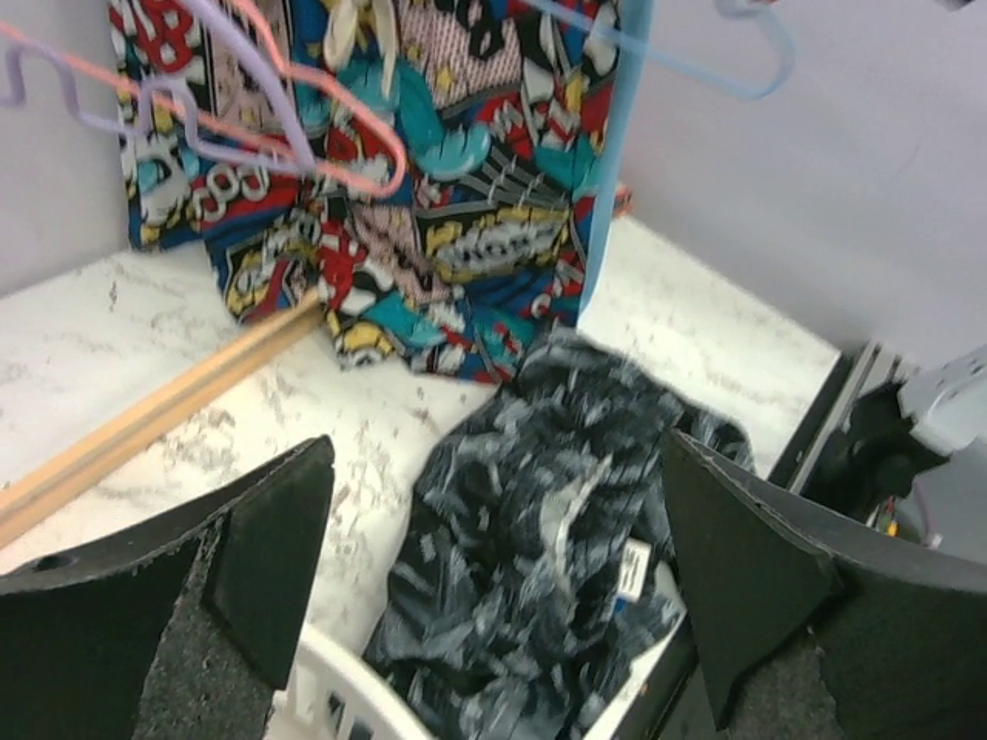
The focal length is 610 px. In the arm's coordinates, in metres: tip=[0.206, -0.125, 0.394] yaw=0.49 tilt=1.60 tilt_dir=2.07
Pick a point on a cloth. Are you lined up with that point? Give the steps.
Cloth: pixel (505, 639)
Spot straight below the gripper: below the picture
Error right in the picture ≈ 0.062 m
Error up in the picture ≈ 0.065 m
Picture right, in the arm's axes = (cos(yaw), sin(yaw)) = (cos(0.49), sin(0.49)) = (0.882, 0.471)
Picture up, in the arm's axes = (-sin(yaw), cos(yaw)) = (-0.471, 0.882)
Move = error right × picture right + error up × picture up = 0.062 × (0.882, 0.471) + 0.065 × (-0.471, 0.882) = (0.024, 0.087) m
Goal = tip + move = (0.206, -0.125) + (0.024, 0.087) = (0.230, -0.038) m
Length of the move = √(0.024² + 0.087²) = 0.090 m
Lined up (within 0.02 m)? 0.090 ≥ 0.02, so no
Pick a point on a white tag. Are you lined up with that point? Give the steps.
White tag: pixel (636, 551)
Spot straight below the gripper: below the picture
Error right in the picture ≈ 0.177 m
Error up in the picture ≈ 0.145 m
Picture right, in the arm's axes = (cos(yaw), sin(yaw)) = (cos(0.49), sin(0.49)) = (0.882, 0.471)
Picture up, in the arm's axes = (-sin(yaw), cos(yaw)) = (-0.471, 0.882)
Move = error right × picture right + error up × picture up = 0.177 × (0.882, 0.471) + 0.145 × (-0.471, 0.882) = (0.088, 0.211) m
Goal = tip + move = (0.206, -0.125) + (0.088, 0.211) = (0.294, 0.086) m
Length of the move = √(0.088² + 0.211²) = 0.229 m
Lined up (within 0.02 m)? 0.229 ≥ 0.02, so no
